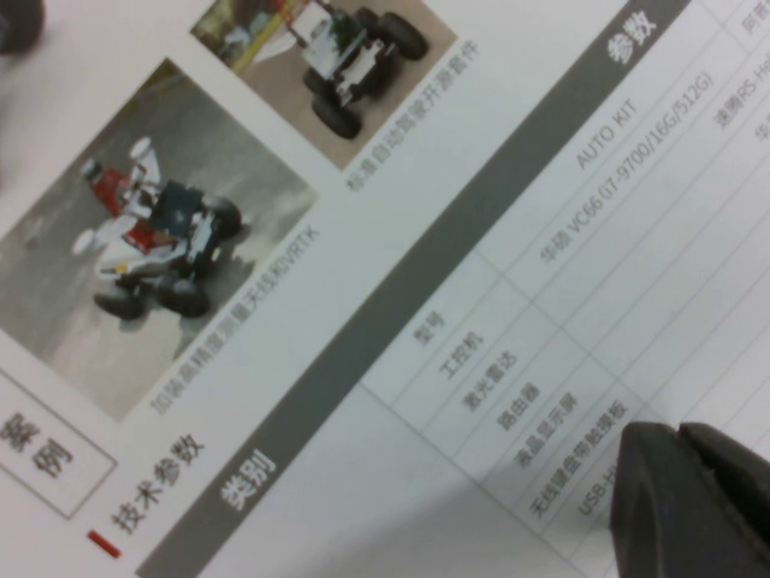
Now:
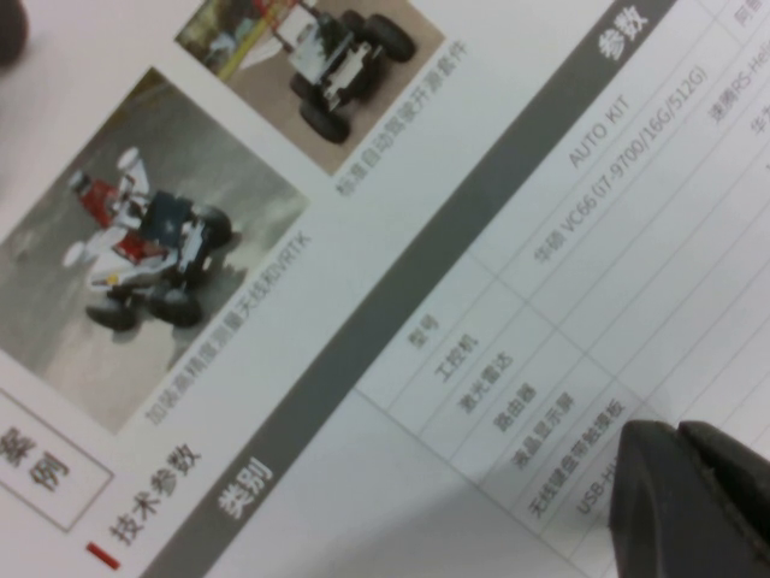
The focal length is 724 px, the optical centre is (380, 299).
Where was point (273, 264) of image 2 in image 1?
[282, 257]
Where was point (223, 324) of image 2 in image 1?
[230, 315]
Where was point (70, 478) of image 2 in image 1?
[73, 465]
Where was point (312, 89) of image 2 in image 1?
[324, 84]
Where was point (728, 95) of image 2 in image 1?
[734, 102]
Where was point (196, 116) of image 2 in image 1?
[209, 107]
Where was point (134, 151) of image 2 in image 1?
[146, 140]
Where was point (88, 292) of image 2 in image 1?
[97, 279]
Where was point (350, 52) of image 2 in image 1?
[363, 49]
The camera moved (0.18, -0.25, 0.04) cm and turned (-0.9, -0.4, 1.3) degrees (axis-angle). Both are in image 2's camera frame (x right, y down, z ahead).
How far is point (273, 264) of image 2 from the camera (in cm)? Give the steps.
Same point in image 1: (282, 257)
Lens distortion: small
With the camera's turn undone = (282, 257) rotated by (0.9, 0.4, -1.3) degrees = (286, 248)
Shift in y = 248 - 264 = -16 px
Pixels from centre = 248 - 299 = -51 px
Depth = (focal length * move down - pixels from centre * move ahead) / shift = (724 * (-0.25) - (-51) * 0.04) / (-16) = (-181 - (-2.04)) / (-16) = -178.96 / (-16) = 11.2 cm
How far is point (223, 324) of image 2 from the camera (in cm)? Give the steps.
Same point in image 1: (230, 315)
Lens distortion: small
With the camera's turn undone = (230, 315) rotated by (0.9, 0.4, -1.3) degrees = (236, 307)
Shift in y = 307 - 324 = -17 px
Pixels from centre = 307 - 299 = 8 px
Depth = (focal length * move down - pixels from centre * move ahead) / shift = (724 * (-0.25) - 8 * 0.04) / (-17) = (-181 - 0.32) / (-17) = -181.32 / (-17) = 10.7 cm
